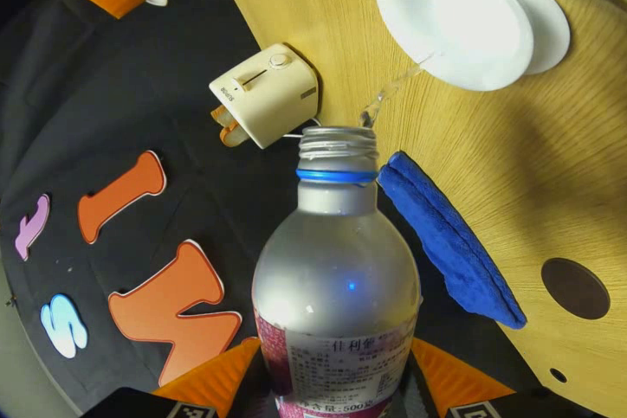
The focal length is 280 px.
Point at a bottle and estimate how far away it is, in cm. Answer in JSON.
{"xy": [335, 277], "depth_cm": 7.7}
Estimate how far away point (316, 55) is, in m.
0.299
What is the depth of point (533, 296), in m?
0.253
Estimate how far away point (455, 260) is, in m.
0.341
